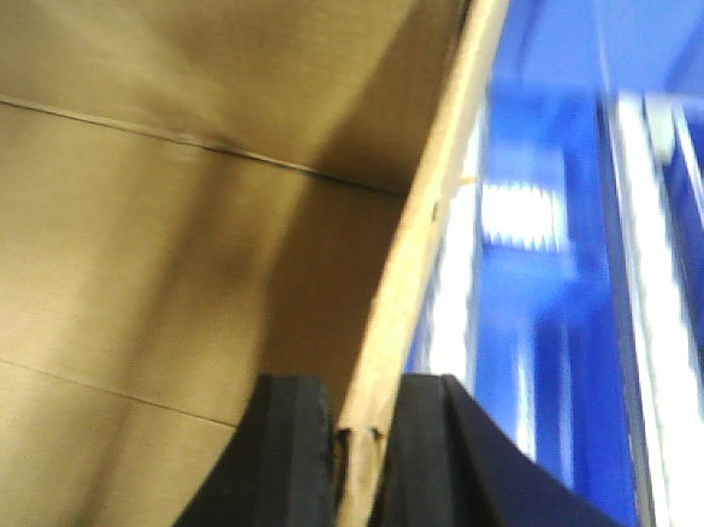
Is the surface at (3, 468) farther from the camera than the surface at (534, 474)? True or false?
True
Is the surface at (449, 246) farther from the camera than the surface at (200, 37)? True or false?
True
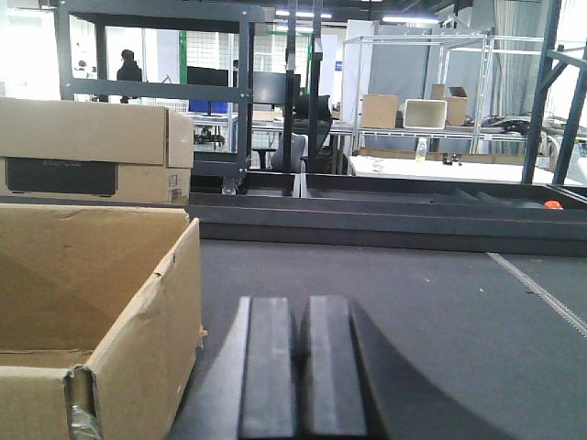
Is the surface at (189, 271) farther from the camera than the surface at (97, 200)? True or false?
False
Is the surface at (304, 368) farther from the camera than the surface at (71, 137)? True or false?
False
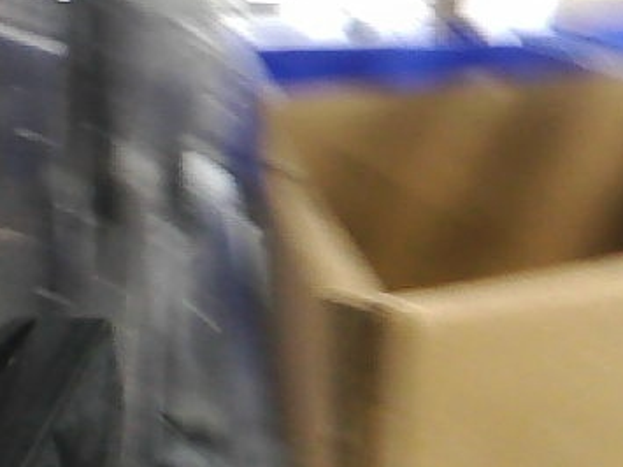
Is the surface at (390, 394) farther from the camera than the surface at (109, 381)? True or false?
True
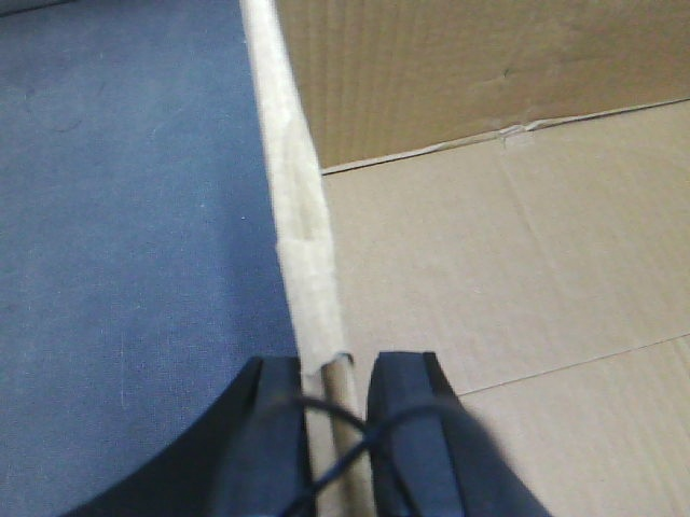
Is the surface at (254, 494) farther from the camera than the surface at (335, 291)? True or false?
False
